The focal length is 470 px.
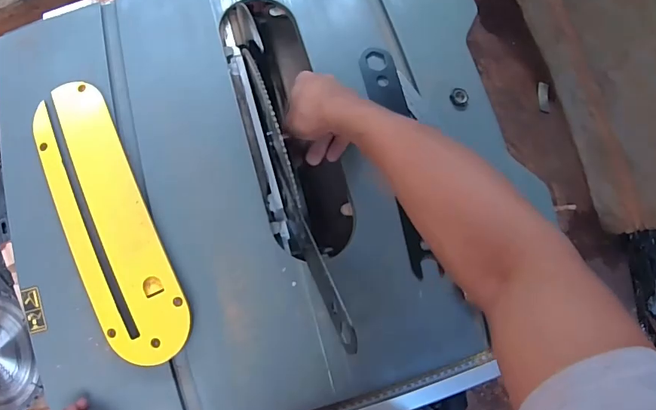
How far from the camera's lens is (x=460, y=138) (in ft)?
1.83

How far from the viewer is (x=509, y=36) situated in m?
1.69

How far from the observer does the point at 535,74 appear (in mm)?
1692

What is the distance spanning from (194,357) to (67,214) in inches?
8.12

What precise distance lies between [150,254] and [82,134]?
0.16 m

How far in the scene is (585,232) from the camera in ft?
5.27

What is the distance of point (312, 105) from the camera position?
45.0 cm

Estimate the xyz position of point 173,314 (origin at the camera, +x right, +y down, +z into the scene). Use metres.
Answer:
(-0.154, 0.108, 0.440)

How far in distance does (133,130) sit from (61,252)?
0.16 metres

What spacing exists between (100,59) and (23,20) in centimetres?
20.0

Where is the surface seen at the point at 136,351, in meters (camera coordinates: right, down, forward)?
(-0.195, 0.147, 0.428)

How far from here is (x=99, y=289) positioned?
42.9 centimetres

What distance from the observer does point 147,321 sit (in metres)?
0.43

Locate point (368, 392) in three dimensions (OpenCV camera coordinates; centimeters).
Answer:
(4.8, 21.1, 49.8)

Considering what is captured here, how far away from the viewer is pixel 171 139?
50.1 centimetres

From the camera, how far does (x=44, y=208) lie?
0.44 meters
